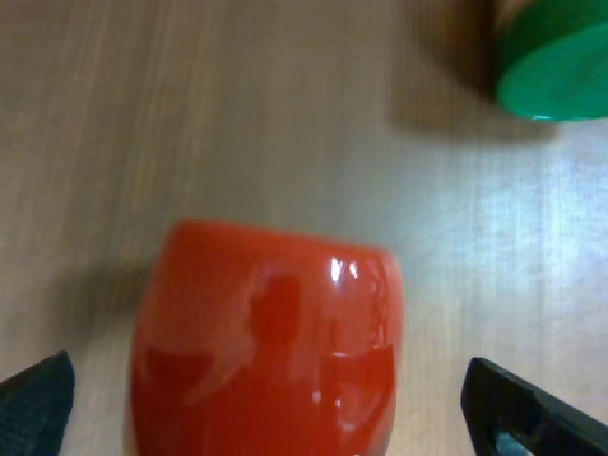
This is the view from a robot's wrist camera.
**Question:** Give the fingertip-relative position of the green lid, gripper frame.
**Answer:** right 109 millimeters, up 68 millimeters and forward 82 millimeters

